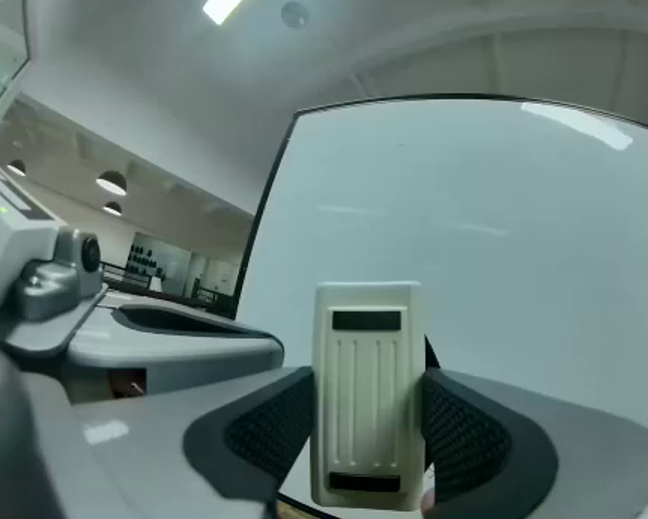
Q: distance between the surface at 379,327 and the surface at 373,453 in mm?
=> 59 mm
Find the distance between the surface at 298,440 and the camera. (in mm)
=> 81 mm
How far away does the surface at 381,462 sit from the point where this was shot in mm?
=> 80 mm
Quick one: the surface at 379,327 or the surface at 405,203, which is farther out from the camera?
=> the surface at 405,203
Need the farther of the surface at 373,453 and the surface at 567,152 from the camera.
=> the surface at 567,152
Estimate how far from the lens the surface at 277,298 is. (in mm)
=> 495 mm
